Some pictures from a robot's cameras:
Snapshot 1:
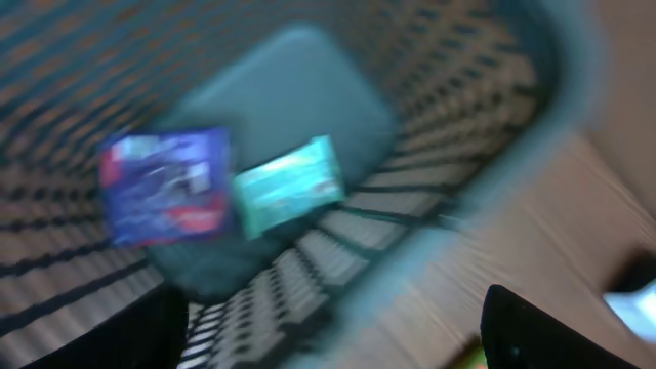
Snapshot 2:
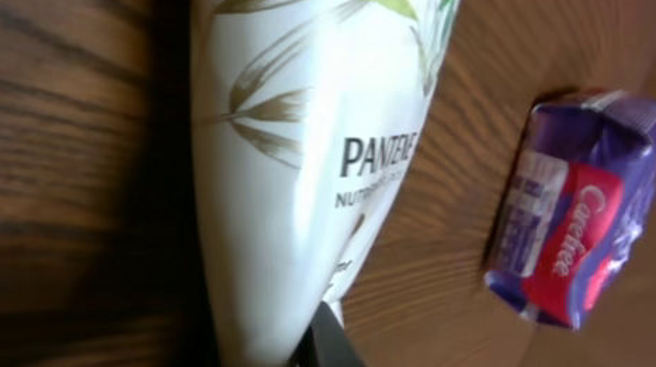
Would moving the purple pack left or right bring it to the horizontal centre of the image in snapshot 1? Right.
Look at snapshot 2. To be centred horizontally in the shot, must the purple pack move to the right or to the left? Left.
